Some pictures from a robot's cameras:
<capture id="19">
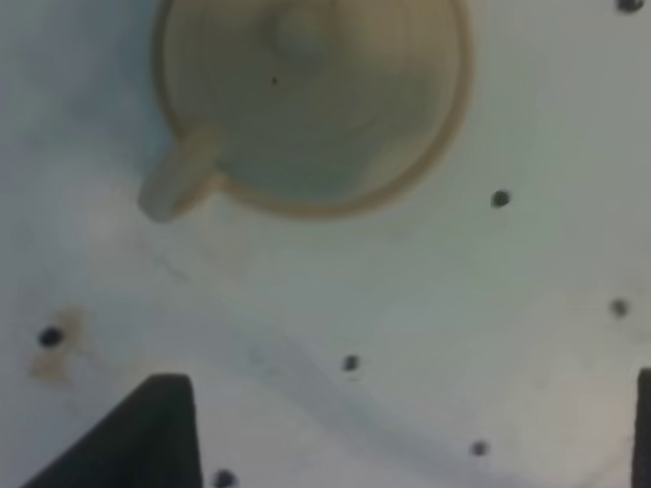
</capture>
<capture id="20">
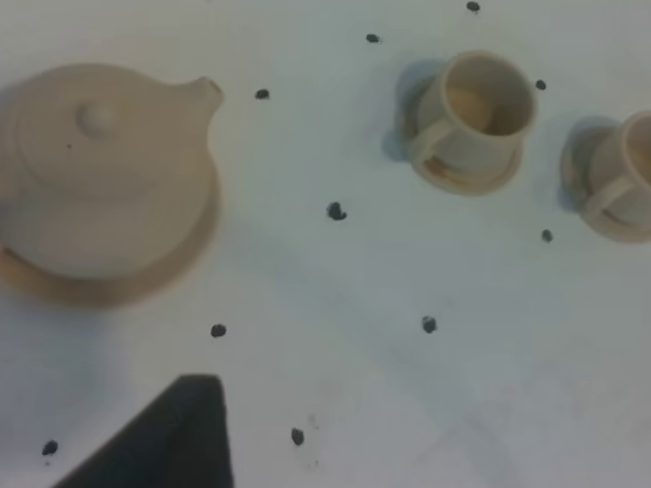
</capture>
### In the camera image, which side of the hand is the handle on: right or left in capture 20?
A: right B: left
A

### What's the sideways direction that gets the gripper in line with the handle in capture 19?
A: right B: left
B

